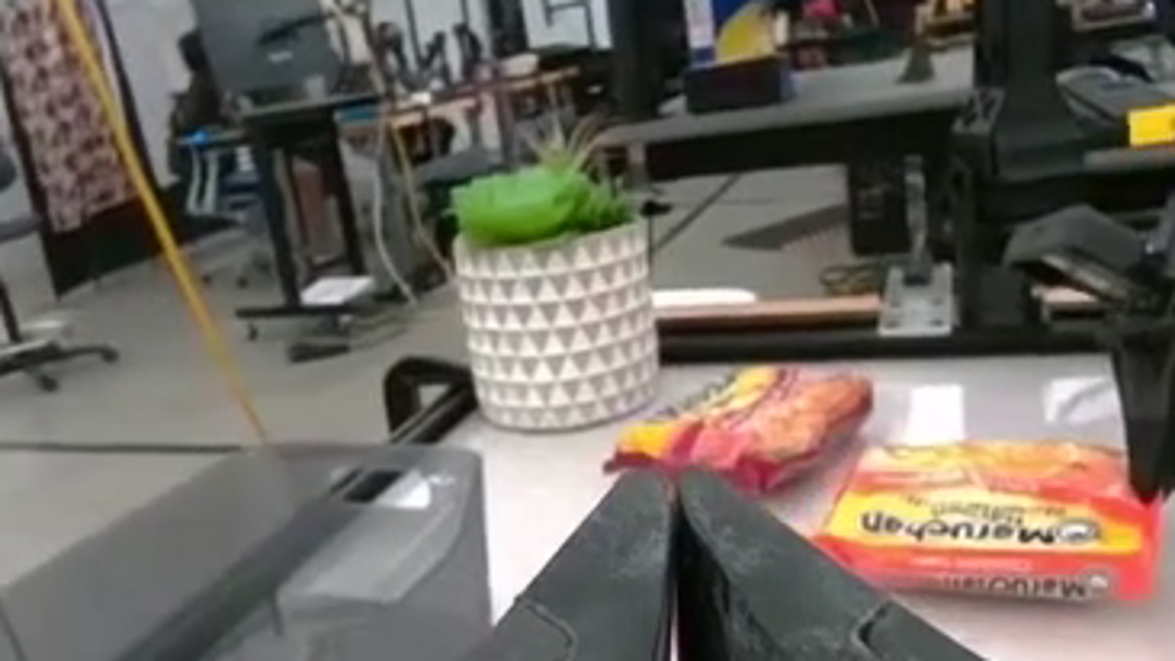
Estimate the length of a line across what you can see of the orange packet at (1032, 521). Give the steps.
True size ~ 13.5 cm
Endpoints: (823, 521), (1160, 521)
Size in the image = 1160 - 823 = 337 px
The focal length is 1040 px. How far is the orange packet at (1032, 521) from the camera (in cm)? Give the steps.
Depth = focal length * true size / size in the image = 1040 * 13.5 / 337 = 41.7 cm
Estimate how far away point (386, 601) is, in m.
0.395
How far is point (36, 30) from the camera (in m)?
5.459
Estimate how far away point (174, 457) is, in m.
3.360
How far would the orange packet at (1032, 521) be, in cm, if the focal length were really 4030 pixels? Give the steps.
Depth = focal length * true size / size in the image = 4030 * 13.5 / 337 = 161.4 cm
